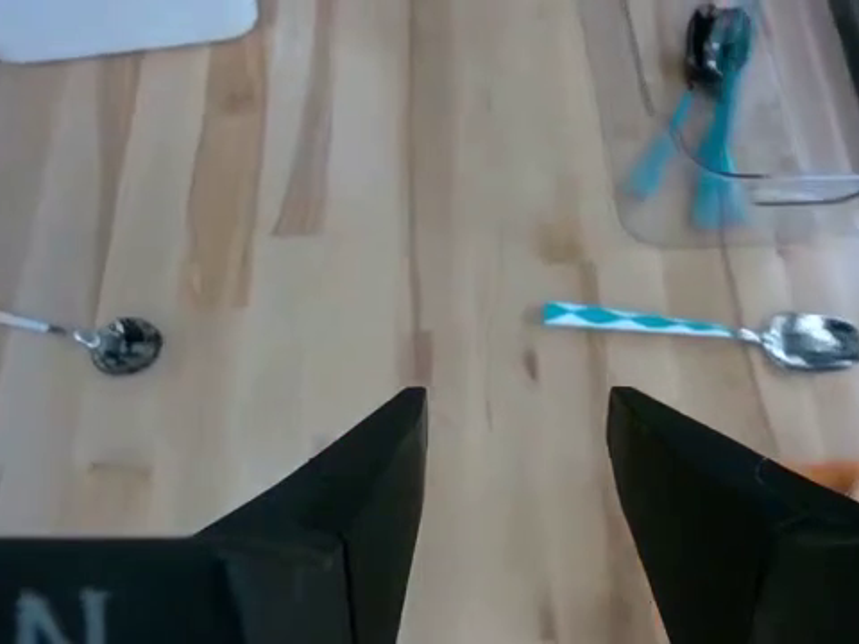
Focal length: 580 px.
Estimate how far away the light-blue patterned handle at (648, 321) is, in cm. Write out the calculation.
Actual span ≈ 12.5 cm
Opposite edges: (542, 313), (737, 329)
Span in the image = √((737 - 542)² + (329 - 313)²) = 196 px
Depth = focal length · actual span / span in the image = 580 · 12.5 / 196 = 37.0 cm
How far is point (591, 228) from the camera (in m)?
0.393
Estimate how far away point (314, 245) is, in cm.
37.0
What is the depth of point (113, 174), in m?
0.373
